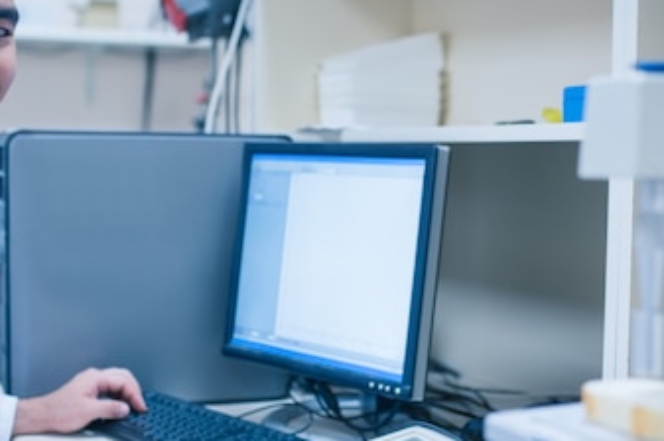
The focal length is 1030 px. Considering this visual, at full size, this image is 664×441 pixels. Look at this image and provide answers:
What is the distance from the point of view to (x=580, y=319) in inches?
61.7

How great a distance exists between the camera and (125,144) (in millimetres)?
1514

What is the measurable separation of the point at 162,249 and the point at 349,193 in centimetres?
35

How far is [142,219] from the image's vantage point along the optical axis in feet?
5.02

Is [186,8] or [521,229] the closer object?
[521,229]

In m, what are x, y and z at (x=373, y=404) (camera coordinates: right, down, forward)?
(0.06, 0.26, 1.46)

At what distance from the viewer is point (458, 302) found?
71.6 inches

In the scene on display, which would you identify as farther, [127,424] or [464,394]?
[464,394]

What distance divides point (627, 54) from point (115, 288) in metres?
0.83

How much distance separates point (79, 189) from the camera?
1.49 meters

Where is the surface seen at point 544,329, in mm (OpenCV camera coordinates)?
(340, 175, 1636)

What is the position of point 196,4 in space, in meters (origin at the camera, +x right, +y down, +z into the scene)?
(-0.29, -0.45, 2.20)

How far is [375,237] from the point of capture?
4.30 ft

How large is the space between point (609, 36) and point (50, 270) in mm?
876

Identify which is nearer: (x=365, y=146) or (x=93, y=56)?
(x=365, y=146)

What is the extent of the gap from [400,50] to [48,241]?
0.68m

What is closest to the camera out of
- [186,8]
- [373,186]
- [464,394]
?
[373,186]

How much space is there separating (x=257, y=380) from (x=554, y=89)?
65 centimetres

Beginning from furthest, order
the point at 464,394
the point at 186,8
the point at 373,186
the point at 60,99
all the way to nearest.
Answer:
the point at 60,99
the point at 186,8
the point at 464,394
the point at 373,186

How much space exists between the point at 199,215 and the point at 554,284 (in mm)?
563

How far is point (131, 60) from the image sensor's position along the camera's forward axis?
3180mm

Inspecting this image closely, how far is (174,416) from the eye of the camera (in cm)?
137

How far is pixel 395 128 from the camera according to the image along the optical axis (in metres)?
1.55
